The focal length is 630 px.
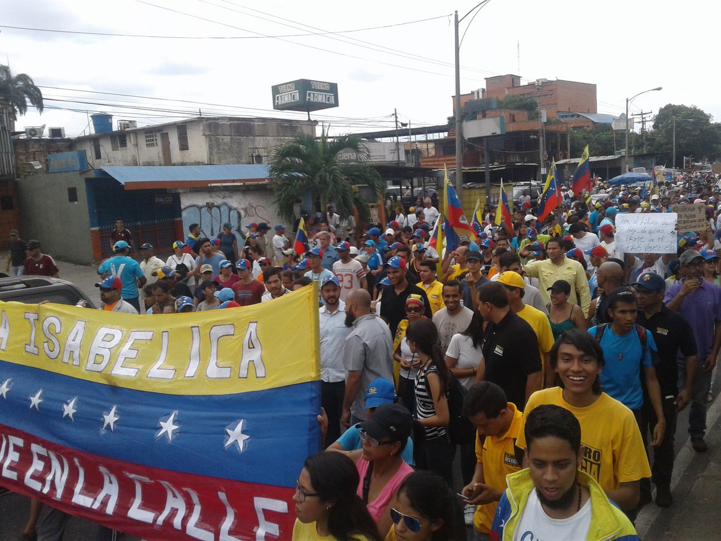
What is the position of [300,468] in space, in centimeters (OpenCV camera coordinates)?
(-31, 102, 326)

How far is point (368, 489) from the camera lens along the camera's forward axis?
3145 mm

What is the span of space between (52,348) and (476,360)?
314 centimetres

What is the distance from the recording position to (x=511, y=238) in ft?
39.8

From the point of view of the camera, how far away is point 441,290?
6.73 meters

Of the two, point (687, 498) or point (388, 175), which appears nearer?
point (687, 498)

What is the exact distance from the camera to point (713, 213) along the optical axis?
1568 centimetres

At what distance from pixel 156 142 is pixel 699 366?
36.3 meters

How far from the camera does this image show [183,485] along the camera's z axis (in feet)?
11.9

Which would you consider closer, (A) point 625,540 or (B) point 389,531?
(A) point 625,540

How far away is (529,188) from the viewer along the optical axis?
92.1 feet

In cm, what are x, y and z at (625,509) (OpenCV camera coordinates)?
(123, 111, 292)

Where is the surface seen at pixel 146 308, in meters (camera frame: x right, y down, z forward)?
(-2.55, 0.45, 7.54)

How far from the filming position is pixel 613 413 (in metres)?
2.95

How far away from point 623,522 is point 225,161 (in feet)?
117

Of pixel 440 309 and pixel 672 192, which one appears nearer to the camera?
pixel 440 309

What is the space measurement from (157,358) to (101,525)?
3.64 ft

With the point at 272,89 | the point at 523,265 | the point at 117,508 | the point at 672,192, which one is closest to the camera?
the point at 117,508

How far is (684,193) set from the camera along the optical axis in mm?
26891

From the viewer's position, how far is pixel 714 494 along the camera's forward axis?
4.96 meters

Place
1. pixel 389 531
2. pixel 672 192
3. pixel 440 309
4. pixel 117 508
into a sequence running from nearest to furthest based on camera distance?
pixel 389 531 → pixel 117 508 → pixel 440 309 → pixel 672 192

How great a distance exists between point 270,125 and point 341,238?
896 inches

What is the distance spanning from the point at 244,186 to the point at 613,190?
1538cm
